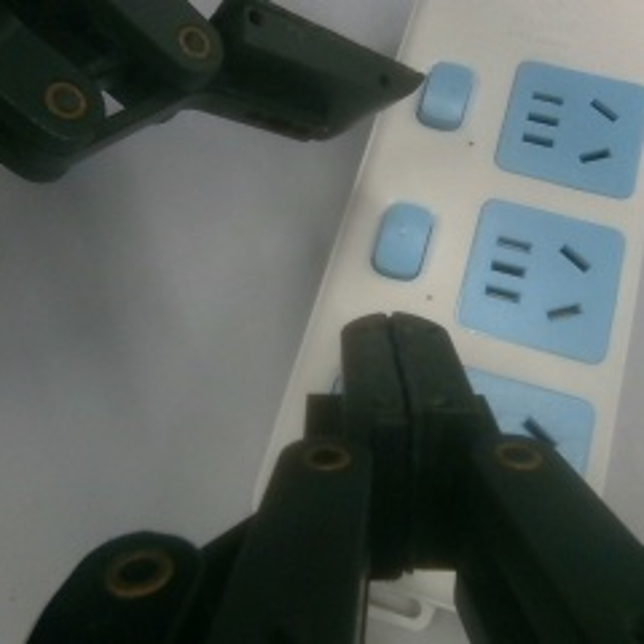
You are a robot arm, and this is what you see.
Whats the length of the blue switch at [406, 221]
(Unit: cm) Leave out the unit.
1.8
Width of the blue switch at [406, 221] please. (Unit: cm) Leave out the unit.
1.1
